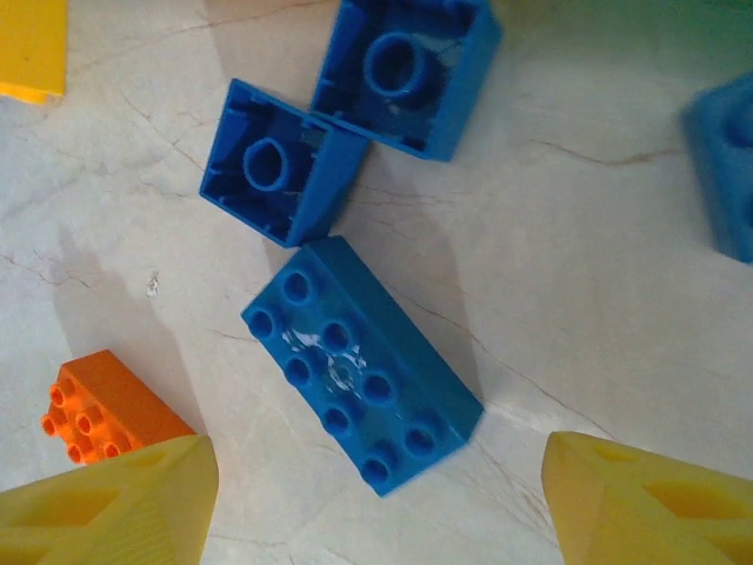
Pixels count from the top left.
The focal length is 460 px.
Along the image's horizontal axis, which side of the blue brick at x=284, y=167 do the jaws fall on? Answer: right
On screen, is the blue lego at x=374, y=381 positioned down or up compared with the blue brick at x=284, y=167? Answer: down
